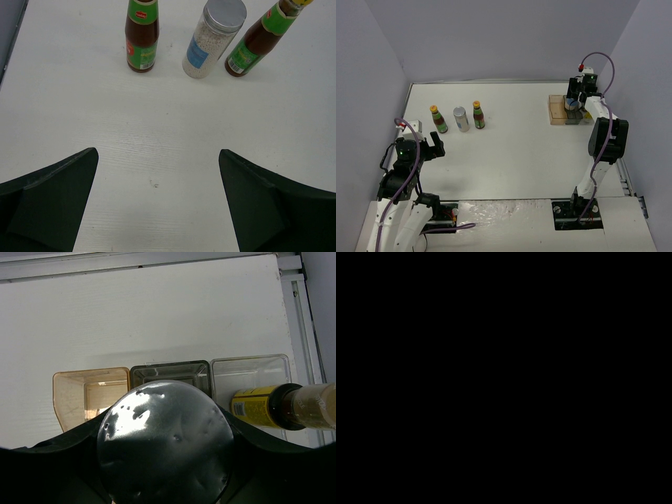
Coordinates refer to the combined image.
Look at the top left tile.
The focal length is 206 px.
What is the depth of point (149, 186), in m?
0.342
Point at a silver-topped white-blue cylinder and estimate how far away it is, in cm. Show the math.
Location: (212, 39)
Endpoints: (195, 30), (229, 44)
Span in pixels = sqrt((229 - 195)^2 + (44 - 30)^2) = 37 px
Physical span: about 5.5 cm
Distance from the camera = focal length * physical span / span in pixels = 206 * 5.5 / 37 = 30.6 cm
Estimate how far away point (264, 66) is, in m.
0.429
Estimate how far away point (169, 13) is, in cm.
42.7
